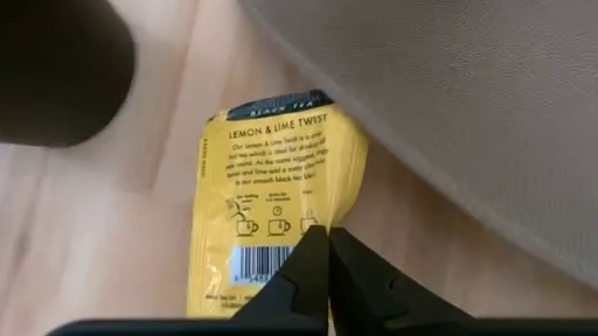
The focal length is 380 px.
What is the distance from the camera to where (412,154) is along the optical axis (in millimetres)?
146

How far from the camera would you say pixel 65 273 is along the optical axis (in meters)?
0.171

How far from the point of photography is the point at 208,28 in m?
0.181

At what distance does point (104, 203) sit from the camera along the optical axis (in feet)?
0.570

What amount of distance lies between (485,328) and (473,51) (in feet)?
0.456

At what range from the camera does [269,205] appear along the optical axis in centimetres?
12.1

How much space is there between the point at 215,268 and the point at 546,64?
0.460ft

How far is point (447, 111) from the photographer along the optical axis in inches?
5.78

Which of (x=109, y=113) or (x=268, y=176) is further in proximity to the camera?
(x=109, y=113)

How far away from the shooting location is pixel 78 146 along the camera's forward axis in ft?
0.605

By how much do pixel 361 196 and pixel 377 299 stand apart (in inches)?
3.33

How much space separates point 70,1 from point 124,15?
52mm

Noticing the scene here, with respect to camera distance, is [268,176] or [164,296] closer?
[268,176]

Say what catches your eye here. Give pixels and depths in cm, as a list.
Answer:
- yellow tea packet (266, 177): 12.4 cm
- round grey mat (501, 106): 14.2 cm

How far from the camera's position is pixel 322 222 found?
0.370 ft

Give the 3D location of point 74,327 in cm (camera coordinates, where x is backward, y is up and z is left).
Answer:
(-3.3, -1.4, 2.0)

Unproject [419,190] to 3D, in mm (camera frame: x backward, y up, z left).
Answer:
(-143, -9, -46)

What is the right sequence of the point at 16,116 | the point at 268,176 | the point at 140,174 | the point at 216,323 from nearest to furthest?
the point at 216,323, the point at 268,176, the point at 16,116, the point at 140,174
